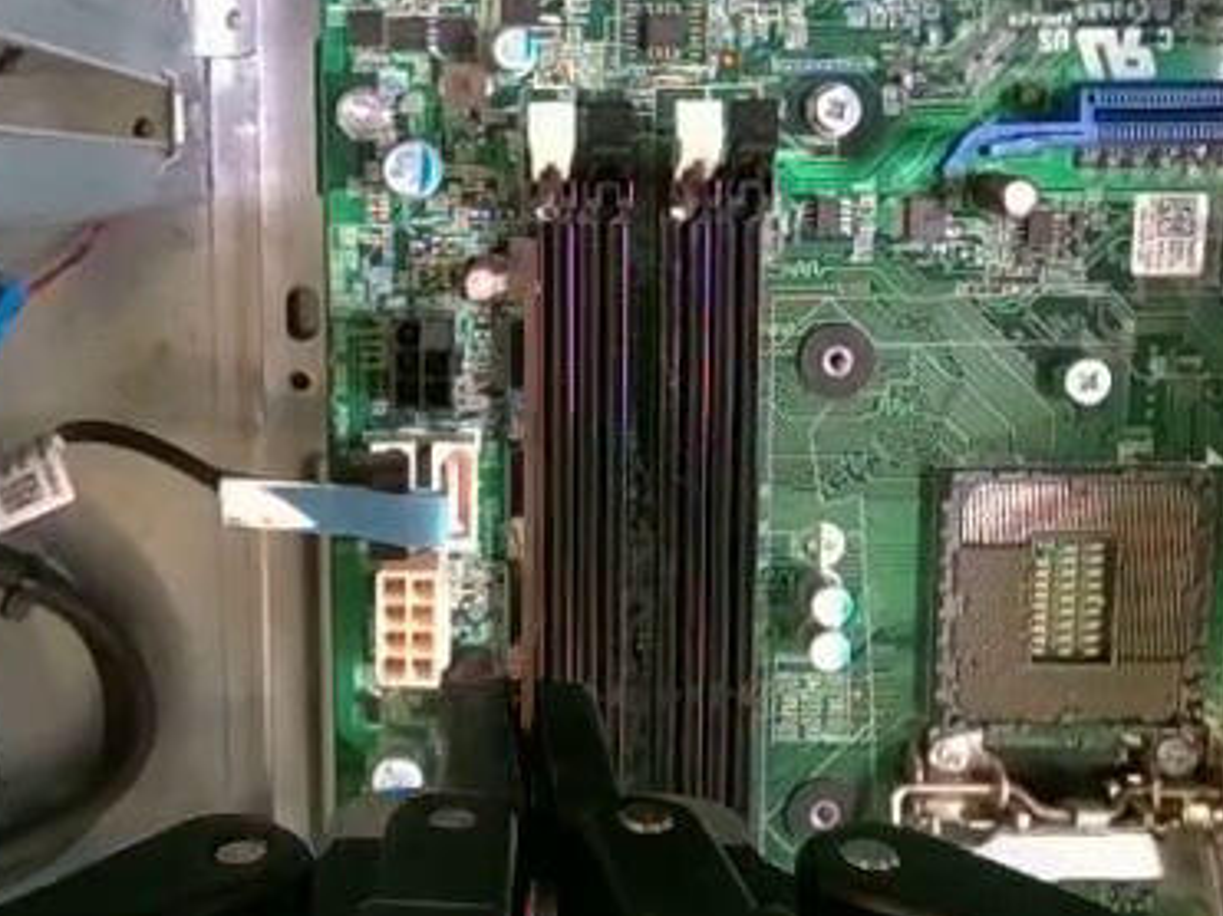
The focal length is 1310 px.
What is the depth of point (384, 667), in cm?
20.4
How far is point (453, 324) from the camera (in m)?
0.203
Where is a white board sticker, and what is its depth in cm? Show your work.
Pixel: (1168, 238)
Edges: (1168, 192), (1168, 278)
Apparent size = 278 - 192 = 86 px
Real size ~ 1.3 cm
Depth = focal length * real size / apparent size = 1310 * 1.3 / 86 = 19.8 cm
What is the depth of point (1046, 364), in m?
0.204
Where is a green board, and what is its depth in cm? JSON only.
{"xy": [921, 380], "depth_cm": 20.5}
